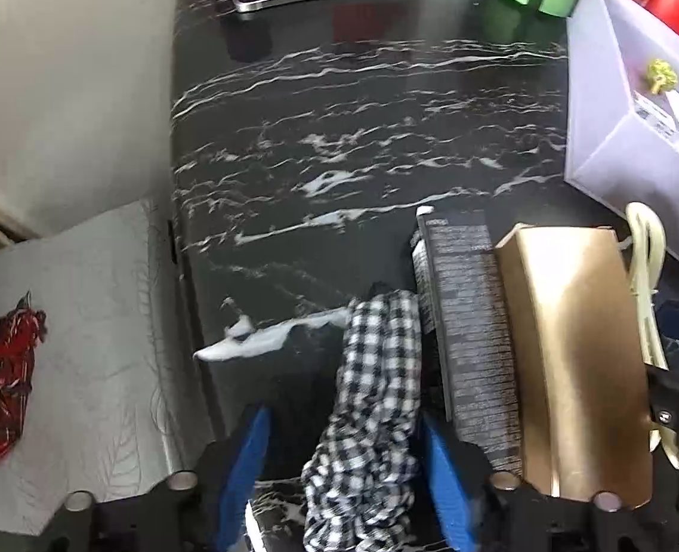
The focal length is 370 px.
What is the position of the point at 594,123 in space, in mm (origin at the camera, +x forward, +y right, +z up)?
(136, 123, 79)

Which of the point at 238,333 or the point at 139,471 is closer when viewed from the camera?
the point at 238,333

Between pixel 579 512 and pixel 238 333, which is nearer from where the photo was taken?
pixel 579 512

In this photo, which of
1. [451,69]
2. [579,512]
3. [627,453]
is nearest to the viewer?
[579,512]

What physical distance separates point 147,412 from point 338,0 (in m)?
0.463

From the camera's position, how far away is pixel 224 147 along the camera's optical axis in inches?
6.30

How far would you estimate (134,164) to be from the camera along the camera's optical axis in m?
0.504

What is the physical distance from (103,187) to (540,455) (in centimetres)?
66.4

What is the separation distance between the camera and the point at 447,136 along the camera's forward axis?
0.530 ft

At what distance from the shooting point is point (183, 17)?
20.9cm

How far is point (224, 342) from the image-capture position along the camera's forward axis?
0.427ft

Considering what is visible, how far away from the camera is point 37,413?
0.364 metres

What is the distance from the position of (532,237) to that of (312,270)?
79 mm

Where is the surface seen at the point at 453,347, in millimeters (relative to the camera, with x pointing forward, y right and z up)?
(110, 36, -22)

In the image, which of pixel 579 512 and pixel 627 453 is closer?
pixel 579 512

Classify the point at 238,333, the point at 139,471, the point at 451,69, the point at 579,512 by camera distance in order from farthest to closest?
1. the point at 139,471
2. the point at 451,69
3. the point at 238,333
4. the point at 579,512

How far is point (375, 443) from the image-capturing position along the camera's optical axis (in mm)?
98

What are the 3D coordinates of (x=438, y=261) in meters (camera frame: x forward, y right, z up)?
(0.120, 0.033, 0.005)

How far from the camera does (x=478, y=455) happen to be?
0.082 m

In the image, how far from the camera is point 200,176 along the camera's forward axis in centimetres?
15.5

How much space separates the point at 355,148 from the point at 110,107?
16.94 inches

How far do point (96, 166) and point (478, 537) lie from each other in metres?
0.630

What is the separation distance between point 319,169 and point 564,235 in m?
0.101
